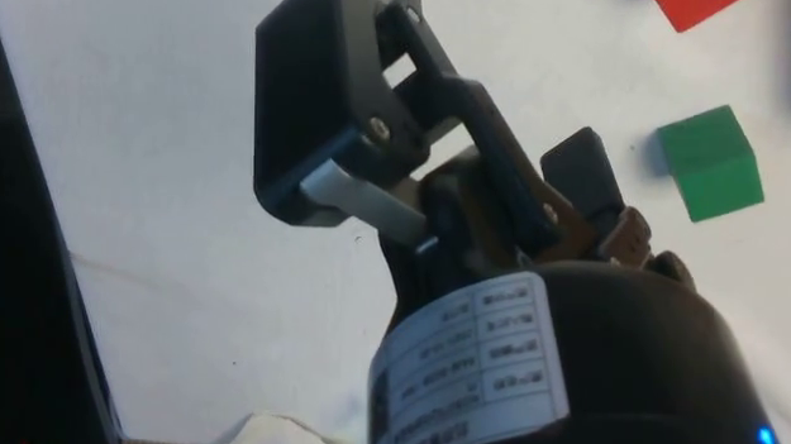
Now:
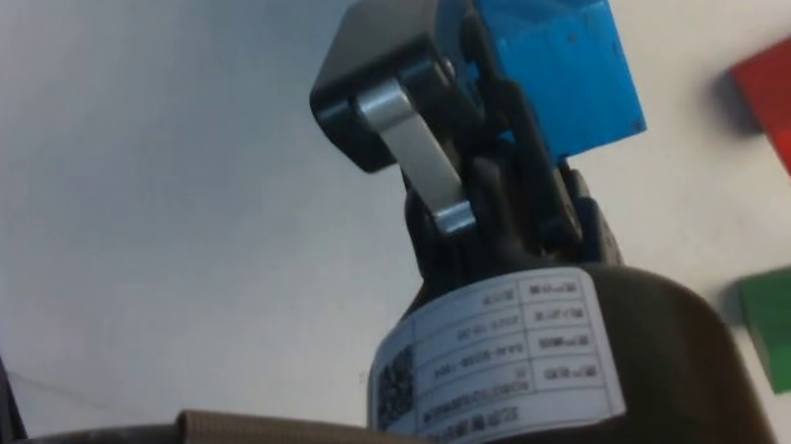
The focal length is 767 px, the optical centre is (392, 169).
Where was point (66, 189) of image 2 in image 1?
[106, 74]
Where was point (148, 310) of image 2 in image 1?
[178, 184]
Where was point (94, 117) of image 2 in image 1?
[124, 8]
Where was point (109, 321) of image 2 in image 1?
[147, 197]
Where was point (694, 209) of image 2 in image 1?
[610, 63]
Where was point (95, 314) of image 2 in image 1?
[136, 190]
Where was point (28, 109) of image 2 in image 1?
[74, 5]
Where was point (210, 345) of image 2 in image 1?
[231, 216]
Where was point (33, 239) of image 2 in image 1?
[83, 122]
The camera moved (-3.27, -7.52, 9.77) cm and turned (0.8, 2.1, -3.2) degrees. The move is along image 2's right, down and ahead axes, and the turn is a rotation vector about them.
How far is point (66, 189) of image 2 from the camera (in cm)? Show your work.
Same point in image 1: (106, 74)
Lens distortion: small
With the camera's turn undone = (106, 74) rotated by (-0.8, -2.1, 3.2) degrees = (80, 67)
Shift in y = 67 - 189 = -122 px
Pixels from centre = 67 - 169 = -102 px
Depth = (focal length * move down - pixels from centre * move ahead) / shift = (767 * (-7.52) - (-102) * 9.77) / (-122) = (-5767.84 - (-996.54)) / (-122) = -4771.3 / (-122) = 39.1 cm
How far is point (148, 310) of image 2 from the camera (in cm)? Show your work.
Same point in image 1: (178, 184)
Lens distortion: small
With the camera's turn undone = (178, 184) rotated by (-0.8, -2.1, 3.2) degrees = (147, 182)
Shift in y = 182 - 310 = -128 px
Pixels from centre = 182 - 169 = 13 px
Depth = (focal length * move down - pixels from centre * move ahead) / shift = (767 * (-7.52) - 13 * 9.77) / (-128) = (-5767.84 - 127.01) / (-128) = -5894.85 / (-128) = 46.1 cm
